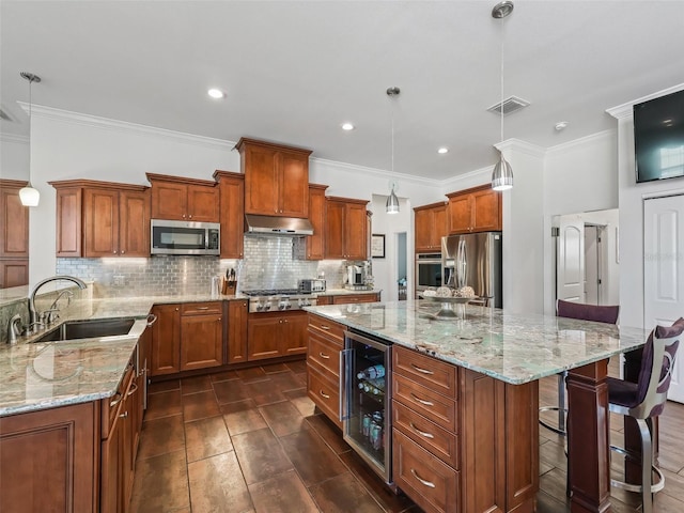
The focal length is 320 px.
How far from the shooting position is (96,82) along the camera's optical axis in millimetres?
2973

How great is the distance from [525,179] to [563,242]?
111cm

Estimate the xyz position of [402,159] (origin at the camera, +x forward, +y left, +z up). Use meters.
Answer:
(5.24, -0.98, 1.57)

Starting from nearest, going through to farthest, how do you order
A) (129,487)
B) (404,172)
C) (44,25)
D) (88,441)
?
(88,441) → (129,487) → (44,25) → (404,172)

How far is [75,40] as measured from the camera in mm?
2408

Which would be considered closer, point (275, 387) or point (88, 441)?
point (88, 441)

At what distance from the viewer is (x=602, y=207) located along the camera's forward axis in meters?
4.09

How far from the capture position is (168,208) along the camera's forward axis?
3.87 m

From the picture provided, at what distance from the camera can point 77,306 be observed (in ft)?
10.8

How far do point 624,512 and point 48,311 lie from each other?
370 centimetres

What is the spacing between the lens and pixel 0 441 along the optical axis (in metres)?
1.01

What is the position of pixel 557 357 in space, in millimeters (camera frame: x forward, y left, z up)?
(1472, -982, -461)

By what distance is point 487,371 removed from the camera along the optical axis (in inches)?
50.4

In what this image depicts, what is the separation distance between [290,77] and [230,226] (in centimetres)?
205

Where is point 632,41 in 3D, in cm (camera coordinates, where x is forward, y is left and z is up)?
(238, -214, 159)

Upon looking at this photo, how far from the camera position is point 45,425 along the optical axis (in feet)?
3.53

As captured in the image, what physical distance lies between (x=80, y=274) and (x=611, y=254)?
7954mm

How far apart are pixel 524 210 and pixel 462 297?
2802mm

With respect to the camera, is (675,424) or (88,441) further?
(675,424)

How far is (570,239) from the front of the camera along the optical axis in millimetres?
4812

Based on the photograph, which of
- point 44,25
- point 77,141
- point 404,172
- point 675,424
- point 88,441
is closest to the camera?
point 88,441

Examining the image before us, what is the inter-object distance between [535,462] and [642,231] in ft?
9.51

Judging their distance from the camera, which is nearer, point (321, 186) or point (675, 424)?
point (675, 424)
